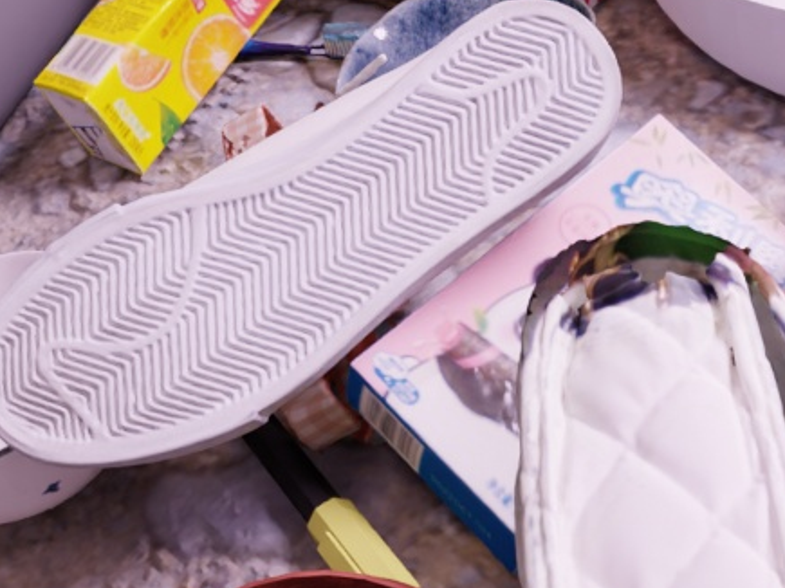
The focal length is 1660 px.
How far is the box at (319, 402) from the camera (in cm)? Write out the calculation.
Edges: (258, 104), (333, 445)
Actual size ≈ 13.9 cm
Apparent size = √((333 - 258)² + (445 - 104)²) = 349 px
Depth = focal length × actual size / apparent size = 1660 × 13.9 / 349 = 66.1 cm
